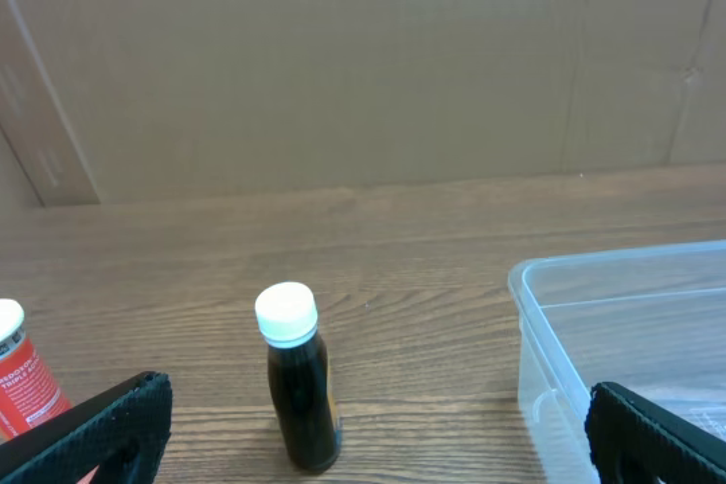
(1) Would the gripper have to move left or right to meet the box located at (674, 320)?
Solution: Right.
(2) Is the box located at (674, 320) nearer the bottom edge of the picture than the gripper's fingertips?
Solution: No.
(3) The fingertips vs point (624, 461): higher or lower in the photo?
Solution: Higher.
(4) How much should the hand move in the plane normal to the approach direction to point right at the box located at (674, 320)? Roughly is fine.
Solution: 8 inches to the right, then 4 inches down.
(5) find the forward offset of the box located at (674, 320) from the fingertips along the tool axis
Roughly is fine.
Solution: 6 inches.
